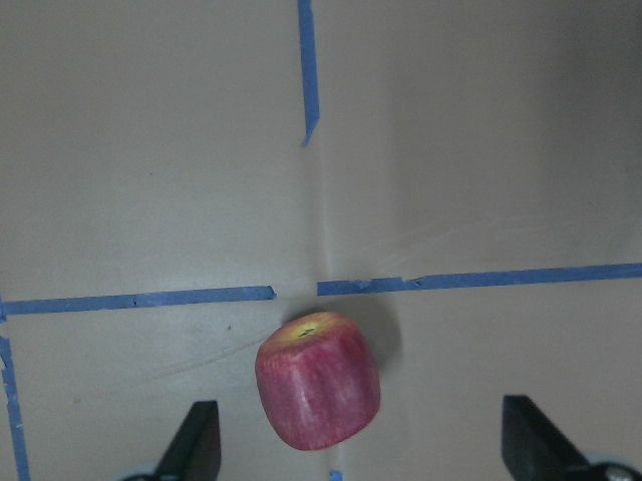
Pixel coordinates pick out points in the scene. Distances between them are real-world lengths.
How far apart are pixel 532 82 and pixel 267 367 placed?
24.6 centimetres

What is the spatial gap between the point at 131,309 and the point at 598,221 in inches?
12.86

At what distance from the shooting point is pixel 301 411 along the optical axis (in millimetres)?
266

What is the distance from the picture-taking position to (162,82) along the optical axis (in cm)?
31.4

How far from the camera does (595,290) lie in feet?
1.036

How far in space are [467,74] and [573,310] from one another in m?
0.174

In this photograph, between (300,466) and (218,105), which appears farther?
(300,466)

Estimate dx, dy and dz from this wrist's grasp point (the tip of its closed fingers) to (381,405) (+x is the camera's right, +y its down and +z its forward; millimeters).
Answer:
(30, 60, 173)

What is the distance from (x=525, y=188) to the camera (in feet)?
1.018

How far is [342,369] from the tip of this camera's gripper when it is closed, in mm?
110

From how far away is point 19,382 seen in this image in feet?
1.130

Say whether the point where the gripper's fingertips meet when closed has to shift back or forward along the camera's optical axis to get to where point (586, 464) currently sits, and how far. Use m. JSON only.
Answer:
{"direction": "back", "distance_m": 0.050}

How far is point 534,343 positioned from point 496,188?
11.0cm

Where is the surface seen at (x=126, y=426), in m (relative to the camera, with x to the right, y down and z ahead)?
(-0.145, 0.138, 0.344)

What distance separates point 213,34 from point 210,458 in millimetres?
268

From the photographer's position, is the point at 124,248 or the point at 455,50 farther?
the point at 124,248

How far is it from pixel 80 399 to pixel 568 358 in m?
0.351

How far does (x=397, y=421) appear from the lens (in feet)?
1.096

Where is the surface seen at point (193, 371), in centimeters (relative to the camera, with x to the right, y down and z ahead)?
(-9.4, 9.4, 33.7)

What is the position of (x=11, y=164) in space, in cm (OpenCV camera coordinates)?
(-21.9, -5.3, 32.6)

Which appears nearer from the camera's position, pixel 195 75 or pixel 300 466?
pixel 195 75

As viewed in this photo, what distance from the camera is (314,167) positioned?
12.41 inches

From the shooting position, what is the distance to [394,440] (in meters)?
0.336

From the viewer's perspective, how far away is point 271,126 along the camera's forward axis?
12.34 inches

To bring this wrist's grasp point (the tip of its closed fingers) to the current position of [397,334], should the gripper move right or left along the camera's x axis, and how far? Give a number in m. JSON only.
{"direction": "right", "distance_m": 0.040}
